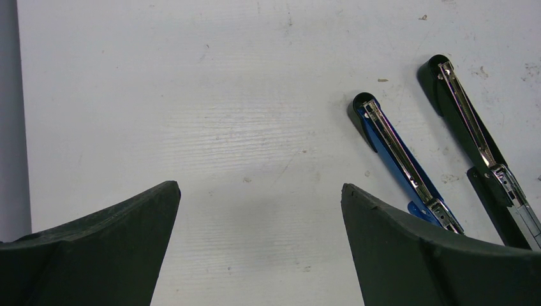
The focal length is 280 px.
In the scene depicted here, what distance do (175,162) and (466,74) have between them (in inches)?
13.99

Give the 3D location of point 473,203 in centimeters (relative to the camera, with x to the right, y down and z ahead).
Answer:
(24.3, 5.5, 32.5)

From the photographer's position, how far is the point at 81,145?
292mm

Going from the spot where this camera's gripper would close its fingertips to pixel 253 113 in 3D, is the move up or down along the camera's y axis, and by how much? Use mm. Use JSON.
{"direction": "up", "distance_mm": 65}

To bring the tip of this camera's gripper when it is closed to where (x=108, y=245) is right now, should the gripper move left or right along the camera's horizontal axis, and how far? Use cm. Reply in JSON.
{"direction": "left", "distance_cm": 4.4}

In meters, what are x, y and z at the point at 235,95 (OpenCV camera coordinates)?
(-0.037, -0.068, 0.306)

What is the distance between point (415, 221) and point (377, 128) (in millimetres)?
220

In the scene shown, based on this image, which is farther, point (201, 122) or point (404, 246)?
point (201, 122)

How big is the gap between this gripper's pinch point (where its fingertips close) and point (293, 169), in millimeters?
163

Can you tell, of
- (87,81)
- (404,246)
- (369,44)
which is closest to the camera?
(404,246)

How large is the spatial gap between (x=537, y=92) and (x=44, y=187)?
57.9cm

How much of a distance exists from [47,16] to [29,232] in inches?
9.04

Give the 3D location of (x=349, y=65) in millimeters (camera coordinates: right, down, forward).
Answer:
(93, -104, 317)

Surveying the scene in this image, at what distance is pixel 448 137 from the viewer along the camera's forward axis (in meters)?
0.324

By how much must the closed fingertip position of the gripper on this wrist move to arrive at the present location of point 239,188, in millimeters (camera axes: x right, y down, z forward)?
(-27, 18, 155)

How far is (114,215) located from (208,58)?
248mm

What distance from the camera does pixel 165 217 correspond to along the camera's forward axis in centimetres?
13.0

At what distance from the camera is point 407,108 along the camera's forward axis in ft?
1.055

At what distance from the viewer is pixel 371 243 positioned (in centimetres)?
10.5

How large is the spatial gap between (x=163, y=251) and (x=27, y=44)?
0.309 m

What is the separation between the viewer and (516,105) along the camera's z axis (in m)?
0.332

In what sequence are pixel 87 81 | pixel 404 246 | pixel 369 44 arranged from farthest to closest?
pixel 369 44 > pixel 87 81 > pixel 404 246

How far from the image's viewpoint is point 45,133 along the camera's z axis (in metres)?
0.289

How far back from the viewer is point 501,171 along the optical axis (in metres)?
0.299

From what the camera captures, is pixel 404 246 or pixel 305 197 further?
pixel 305 197

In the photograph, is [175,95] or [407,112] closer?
[175,95]

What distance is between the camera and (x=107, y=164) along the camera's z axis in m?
0.294
